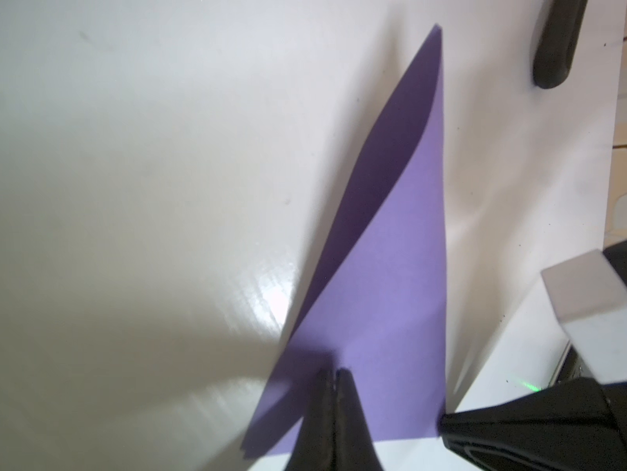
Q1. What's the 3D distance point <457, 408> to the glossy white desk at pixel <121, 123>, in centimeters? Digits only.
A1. 21.9

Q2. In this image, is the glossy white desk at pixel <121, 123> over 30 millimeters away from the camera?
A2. yes

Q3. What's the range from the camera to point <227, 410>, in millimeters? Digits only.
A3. 82

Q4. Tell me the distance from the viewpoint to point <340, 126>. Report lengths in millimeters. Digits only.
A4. 85

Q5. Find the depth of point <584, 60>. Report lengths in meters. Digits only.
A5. 0.219

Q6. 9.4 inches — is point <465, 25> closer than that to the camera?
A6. yes

